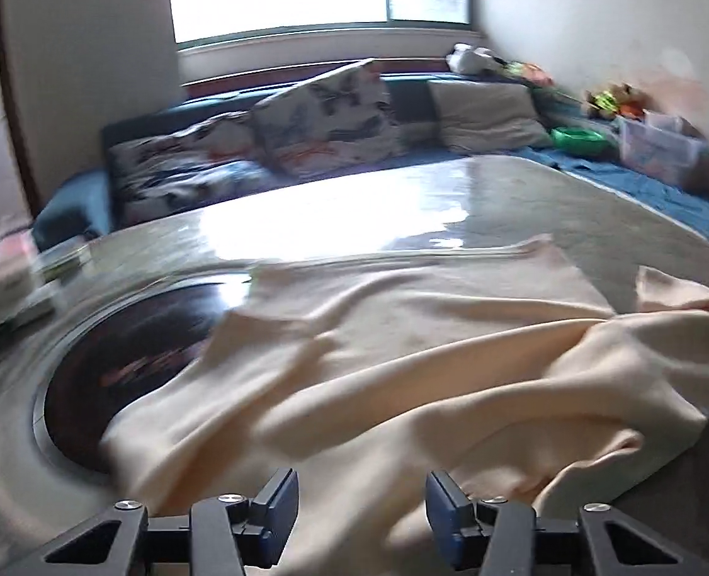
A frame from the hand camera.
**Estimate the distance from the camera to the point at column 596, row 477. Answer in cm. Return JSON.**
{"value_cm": 17}

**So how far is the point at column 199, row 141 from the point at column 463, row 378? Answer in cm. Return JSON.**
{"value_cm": 184}

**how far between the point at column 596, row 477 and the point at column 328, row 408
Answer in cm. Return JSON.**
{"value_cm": 13}

